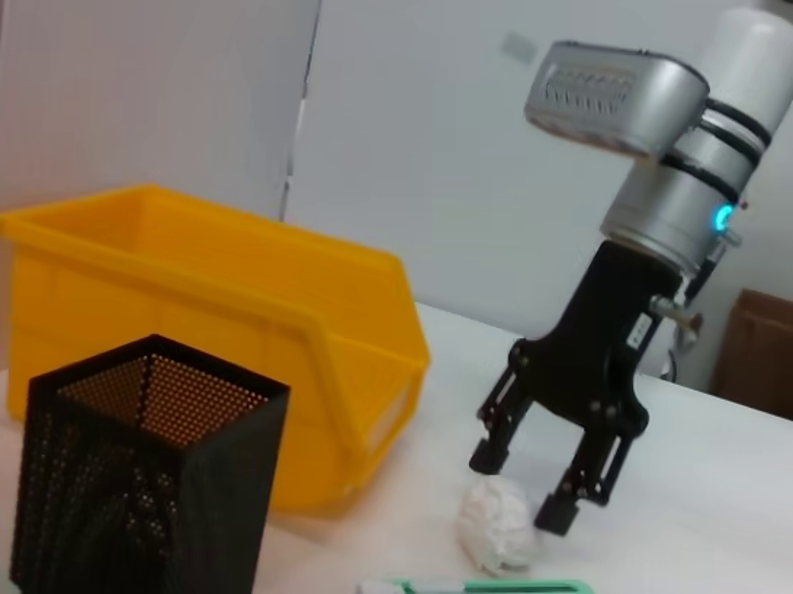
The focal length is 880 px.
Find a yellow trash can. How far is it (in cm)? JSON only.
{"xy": [215, 304], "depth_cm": 44.0}
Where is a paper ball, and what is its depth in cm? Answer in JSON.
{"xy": [494, 525], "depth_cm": 45.6}
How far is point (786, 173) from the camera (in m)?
2.675
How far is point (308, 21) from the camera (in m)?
0.842
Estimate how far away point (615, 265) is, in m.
0.463
